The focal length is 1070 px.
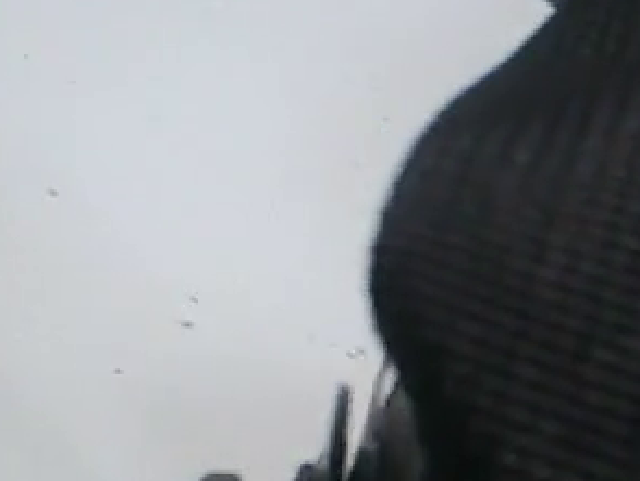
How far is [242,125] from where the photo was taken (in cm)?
54.2

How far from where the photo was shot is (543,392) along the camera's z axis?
8.6 centimetres

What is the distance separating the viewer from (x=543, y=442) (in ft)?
0.277

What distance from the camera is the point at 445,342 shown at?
8.9cm

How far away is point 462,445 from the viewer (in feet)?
0.284
